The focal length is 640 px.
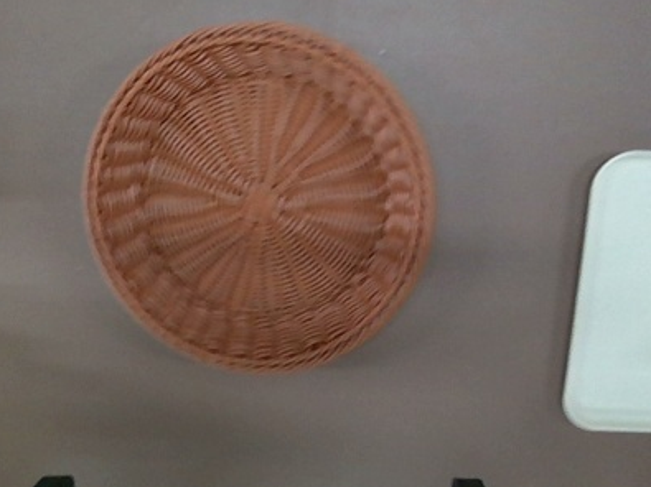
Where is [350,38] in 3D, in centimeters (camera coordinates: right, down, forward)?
(2.1, -17.5, 55.8)

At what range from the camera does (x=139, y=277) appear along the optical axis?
57.2cm

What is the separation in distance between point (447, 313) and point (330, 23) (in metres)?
0.281

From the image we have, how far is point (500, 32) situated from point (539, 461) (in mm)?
411

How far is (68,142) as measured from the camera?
0.586 meters

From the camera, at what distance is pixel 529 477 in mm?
634

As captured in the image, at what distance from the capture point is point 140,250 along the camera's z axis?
1.897ft

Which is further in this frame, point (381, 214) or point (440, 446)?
point (440, 446)

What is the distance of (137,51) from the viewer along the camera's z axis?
567mm

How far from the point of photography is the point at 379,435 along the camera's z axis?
63.1cm

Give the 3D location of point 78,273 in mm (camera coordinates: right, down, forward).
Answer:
(-238, 30, 611)

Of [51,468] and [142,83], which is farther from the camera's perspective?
[51,468]

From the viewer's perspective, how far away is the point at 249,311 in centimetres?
59.5

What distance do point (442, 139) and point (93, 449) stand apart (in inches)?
18.44

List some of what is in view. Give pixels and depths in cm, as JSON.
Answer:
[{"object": "tray", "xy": [650, 292], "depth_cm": 58.9}]

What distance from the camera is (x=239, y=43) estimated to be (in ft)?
1.677

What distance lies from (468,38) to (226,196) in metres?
0.249
